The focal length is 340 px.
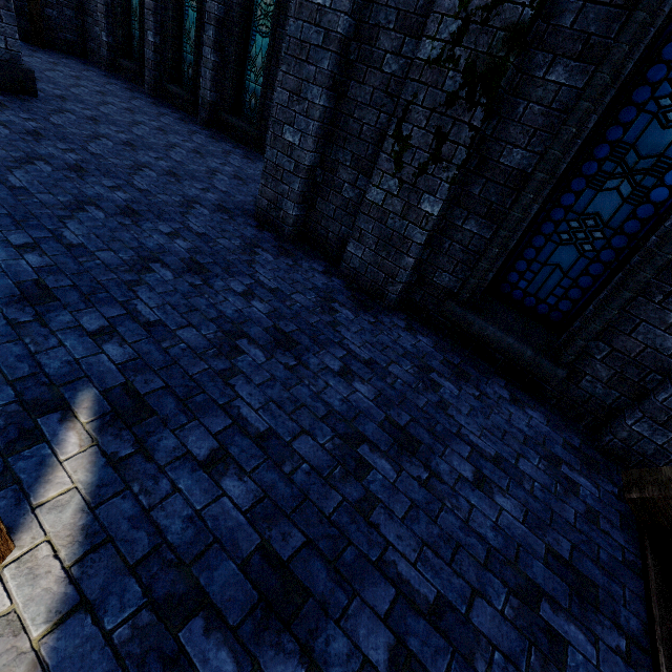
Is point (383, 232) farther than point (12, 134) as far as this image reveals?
No

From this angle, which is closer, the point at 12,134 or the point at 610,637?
the point at 610,637

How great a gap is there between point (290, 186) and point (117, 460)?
4314 millimetres

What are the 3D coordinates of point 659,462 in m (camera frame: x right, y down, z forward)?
(3.26, 1.27, 3.38)

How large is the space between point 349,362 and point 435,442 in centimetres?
112

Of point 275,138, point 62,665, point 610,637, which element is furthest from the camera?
point 275,138

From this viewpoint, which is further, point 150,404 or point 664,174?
point 664,174

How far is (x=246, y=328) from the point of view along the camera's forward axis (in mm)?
3391

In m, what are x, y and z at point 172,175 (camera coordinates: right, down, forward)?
(-2.96, -2.91, 6.10)

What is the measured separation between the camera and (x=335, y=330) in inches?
153

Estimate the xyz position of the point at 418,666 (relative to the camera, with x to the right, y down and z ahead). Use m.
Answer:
(0.42, 1.69, 1.72)

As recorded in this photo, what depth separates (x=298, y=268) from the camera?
4.81 m

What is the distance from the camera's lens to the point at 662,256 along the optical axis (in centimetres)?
293

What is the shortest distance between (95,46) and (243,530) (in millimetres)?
18016

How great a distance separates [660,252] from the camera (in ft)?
9.61

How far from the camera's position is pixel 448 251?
14.0ft

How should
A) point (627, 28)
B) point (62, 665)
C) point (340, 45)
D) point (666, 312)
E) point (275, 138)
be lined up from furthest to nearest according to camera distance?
point (275, 138)
point (340, 45)
point (666, 312)
point (627, 28)
point (62, 665)

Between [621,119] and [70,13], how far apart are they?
17865mm

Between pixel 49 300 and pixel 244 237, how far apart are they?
8.81 feet

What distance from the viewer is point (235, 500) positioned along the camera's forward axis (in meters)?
2.07

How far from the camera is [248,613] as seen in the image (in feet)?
5.47

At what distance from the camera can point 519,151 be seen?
3.52m

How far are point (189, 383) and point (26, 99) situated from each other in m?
8.47
